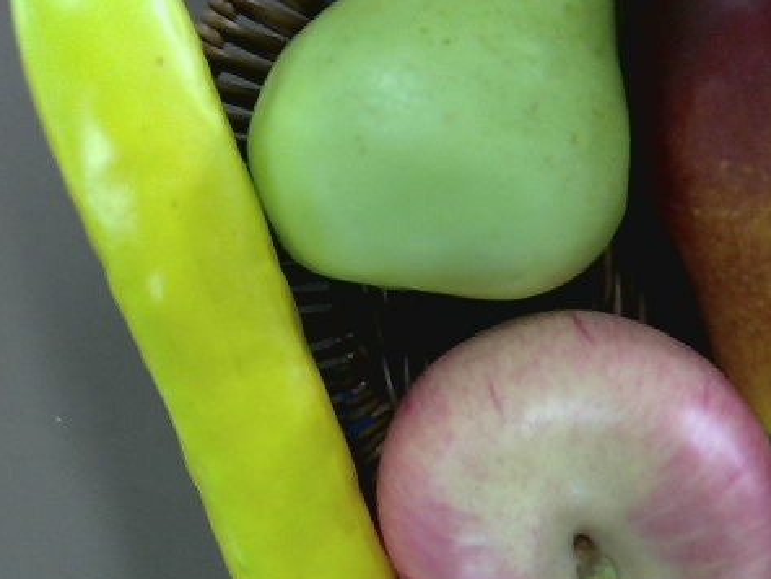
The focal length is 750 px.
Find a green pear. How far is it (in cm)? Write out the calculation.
Position in the image: (443, 127)
Edge pixels: (251, 123), (628, 123)
Apparent span = 628 - 251 = 377 px
Real span ≈ 7.0 cm
Depth = focal length * real span / apparent span = 750 * 7.0 / 377 = 13.9 cm
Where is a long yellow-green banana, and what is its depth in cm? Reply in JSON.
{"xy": [217, 387], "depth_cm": 15.4}
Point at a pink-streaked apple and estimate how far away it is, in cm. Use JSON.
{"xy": [573, 516], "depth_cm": 14.1}
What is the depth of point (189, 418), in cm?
15.9
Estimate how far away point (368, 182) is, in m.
0.139
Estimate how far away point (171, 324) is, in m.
0.151
